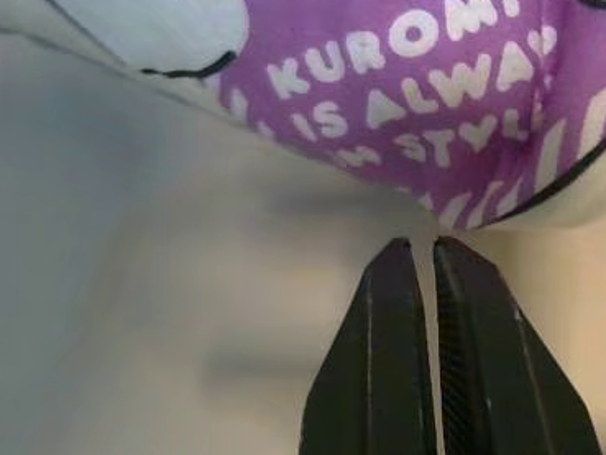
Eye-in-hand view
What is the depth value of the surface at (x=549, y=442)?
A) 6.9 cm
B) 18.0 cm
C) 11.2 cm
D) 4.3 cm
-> A) 6.9 cm
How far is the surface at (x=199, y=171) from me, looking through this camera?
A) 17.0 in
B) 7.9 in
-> B) 7.9 in
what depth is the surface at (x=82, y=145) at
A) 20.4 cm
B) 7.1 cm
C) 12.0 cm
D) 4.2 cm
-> A) 20.4 cm
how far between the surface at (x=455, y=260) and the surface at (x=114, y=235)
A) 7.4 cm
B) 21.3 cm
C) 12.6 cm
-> C) 12.6 cm
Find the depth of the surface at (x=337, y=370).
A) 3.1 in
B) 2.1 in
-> A) 3.1 in
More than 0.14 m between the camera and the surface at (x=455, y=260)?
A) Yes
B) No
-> B) No
